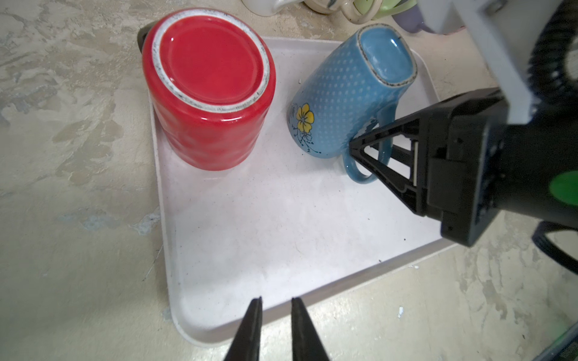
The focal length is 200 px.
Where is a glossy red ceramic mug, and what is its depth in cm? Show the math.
Location: (207, 60)
Endpoints: (152, 104), (274, 69)
Span in the image = √((274 - 152)² + (104 - 69)²) = 127 px
Actual span ≈ 7.6 cm
Depth = focal length · actual span / span in the image = 200 · 7.6 / 127 = 12.0 cm
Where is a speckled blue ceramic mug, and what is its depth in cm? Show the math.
Location: (348, 97)
Endpoints: (307, 78), (395, 112)
Span in the image = √((395 - 307)² + (112 - 78)²) = 94 px
Actual span ≈ 7.9 cm
Depth = focal length · actual span / span in the image = 200 · 7.9 / 94 = 16.8 cm
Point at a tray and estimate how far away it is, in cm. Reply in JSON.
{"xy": [245, 248], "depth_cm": 17.9}
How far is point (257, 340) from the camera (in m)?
0.068
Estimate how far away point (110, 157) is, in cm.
16.7
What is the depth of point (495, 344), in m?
0.246
